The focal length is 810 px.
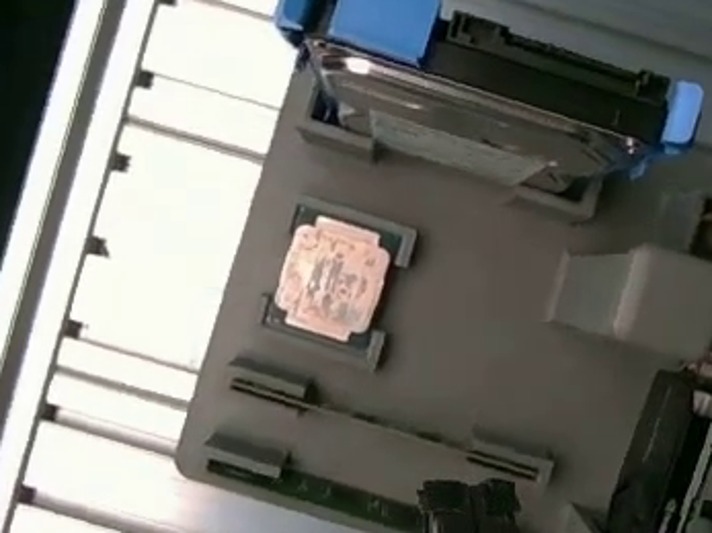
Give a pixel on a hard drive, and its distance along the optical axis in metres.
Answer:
(468, 113), 0.224 metres

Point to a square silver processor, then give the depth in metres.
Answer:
[335,275], 0.350 metres

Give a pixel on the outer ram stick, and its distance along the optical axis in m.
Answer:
(306, 486), 0.351 m

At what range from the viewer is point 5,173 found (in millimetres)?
1187

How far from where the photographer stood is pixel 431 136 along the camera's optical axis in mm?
280

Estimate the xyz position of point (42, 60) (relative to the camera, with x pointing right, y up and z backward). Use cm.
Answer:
(-44.9, 29.6, -118.8)

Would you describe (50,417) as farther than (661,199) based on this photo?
Yes

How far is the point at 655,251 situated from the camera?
0.223 meters

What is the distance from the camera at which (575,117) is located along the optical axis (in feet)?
0.702

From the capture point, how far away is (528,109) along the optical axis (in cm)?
21.5

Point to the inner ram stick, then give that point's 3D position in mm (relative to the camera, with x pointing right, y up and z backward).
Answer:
(376, 429), at (10, -73, -360)

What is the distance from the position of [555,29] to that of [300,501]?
0.239 meters

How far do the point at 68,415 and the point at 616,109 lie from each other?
0.939 ft

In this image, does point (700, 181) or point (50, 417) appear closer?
point (700, 181)

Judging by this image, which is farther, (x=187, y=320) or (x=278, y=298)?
(x=187, y=320)

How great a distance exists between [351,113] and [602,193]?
0.133 m

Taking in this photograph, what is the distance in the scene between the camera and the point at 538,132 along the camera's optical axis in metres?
0.221

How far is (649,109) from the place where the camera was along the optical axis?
8.35 inches

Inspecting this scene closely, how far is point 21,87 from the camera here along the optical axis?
46.83 inches

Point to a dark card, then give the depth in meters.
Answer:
(663, 470), 0.291 meters

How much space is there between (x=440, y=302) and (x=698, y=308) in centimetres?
15.1

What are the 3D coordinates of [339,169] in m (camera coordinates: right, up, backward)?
(-0.007, 0.044, -0.363)
